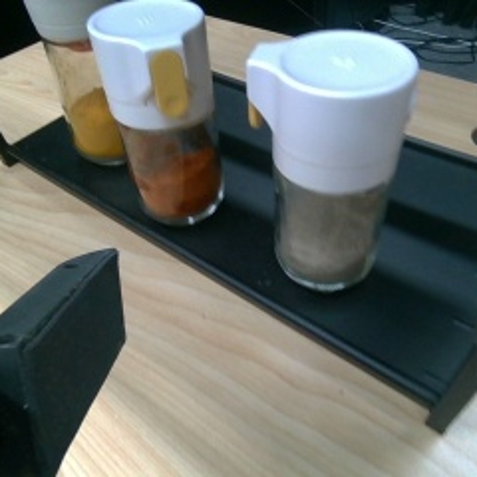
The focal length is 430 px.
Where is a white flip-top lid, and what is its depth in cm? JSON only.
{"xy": [330, 78], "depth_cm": 16.9}
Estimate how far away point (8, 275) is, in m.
0.296
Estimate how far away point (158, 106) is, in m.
0.214
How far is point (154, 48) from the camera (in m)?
0.195
